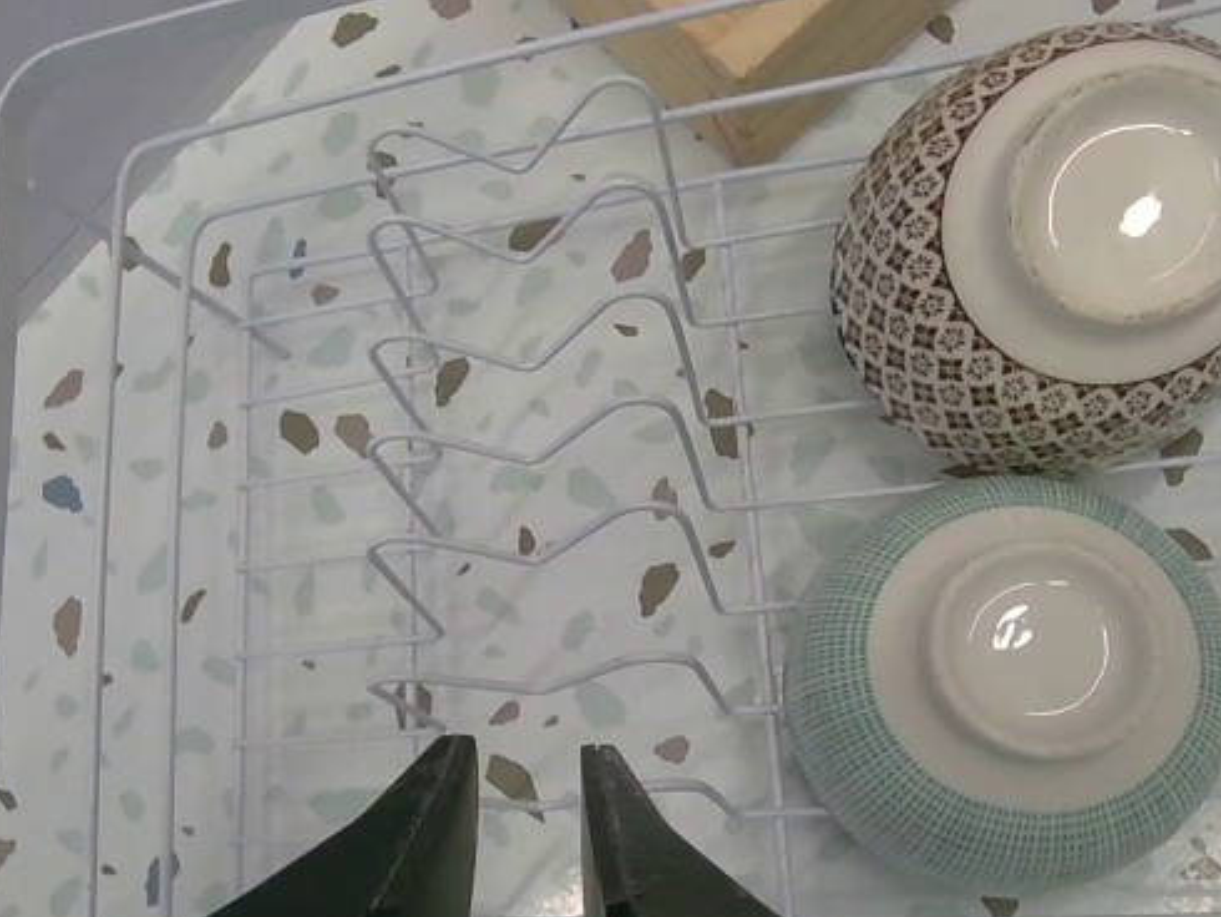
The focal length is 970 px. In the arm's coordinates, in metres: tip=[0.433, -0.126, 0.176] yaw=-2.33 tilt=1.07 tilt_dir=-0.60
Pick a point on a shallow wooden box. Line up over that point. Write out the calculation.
Shallow wooden box: pixel (791, 41)
Going straight down, the gripper lands at: (690, 788)
Gap right in the picture: about 0.043 m
Gap up in the picture: about 0.216 m
Picture right, in the arm's axes = (cos(yaw), sin(yaw)) = (cos(-2.33), sin(-2.33)) = (-0.688, -0.725)
Picture up, in the arm's axes = (-sin(yaw), cos(yaw)) = (0.725, -0.688)
Move = gap right * picture right + gap up * picture up = 0.043 * (-0.688, -0.725) + 0.216 * (0.725, -0.688) = (0.127, -0.180) m
New position = tip + move = (0.433, -0.126) + (0.127, -0.180) = (0.560, -0.306) m
Length of the move = sqrt(0.127^2 + (-0.180)^2) = 0.220 m
Lined up before the move (within 0.02 m)? 0.220 >= 0.02, so no
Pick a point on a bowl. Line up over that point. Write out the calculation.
Bowl: pixel (1077, 228)
Going straight down, the gripper lands at: (690, 788)
Gap right in the picture: about 0.102 m
Gap up in the picture: about 0.118 m
Picture right, in the arm's axes = (cos(yaw), sin(yaw)) = (cos(-2.33), sin(-2.33)) = (-0.688, -0.725)
Picture up, in the arm's axes = (-sin(yaw), cos(yaw)) = (0.725, -0.688)
Move = gap right * picture right + gap up * picture up = 0.102 * (-0.688, -0.725) + 0.118 * (0.725, -0.688) = (0.015, -0.155) m
New position = tip + move = (0.433, -0.126) + (0.015, -0.155) = (0.448, -0.281) m
Length of the move = sqrt(0.015^2 + (-0.155)^2) = 0.156 m
Lined up before the move (within 0.02 m)? 0.156 >= 0.02, so no
